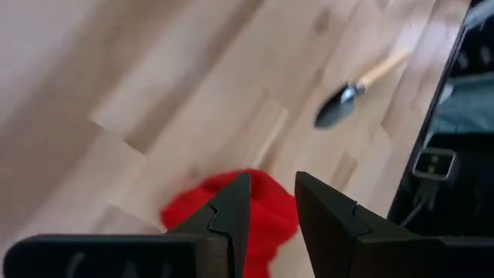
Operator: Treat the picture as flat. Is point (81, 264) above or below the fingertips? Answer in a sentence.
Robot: Point (81, 264) appears below the fingertips in the picture.
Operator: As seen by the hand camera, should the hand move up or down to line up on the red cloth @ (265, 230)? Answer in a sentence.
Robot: Camera frame says down.
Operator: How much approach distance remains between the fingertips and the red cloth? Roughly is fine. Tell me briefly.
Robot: 0.05 meters along the approach axis.
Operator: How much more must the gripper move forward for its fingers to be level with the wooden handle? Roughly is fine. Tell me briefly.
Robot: Around 0.25 meters to go.
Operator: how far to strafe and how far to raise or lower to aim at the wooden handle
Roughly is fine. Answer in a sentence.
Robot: I'd say 0.19 meters to the right and 0.05 meters up.
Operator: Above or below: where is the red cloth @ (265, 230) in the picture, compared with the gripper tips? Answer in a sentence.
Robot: The red cloth @ (265, 230) appears below the gripper tips in the picture.
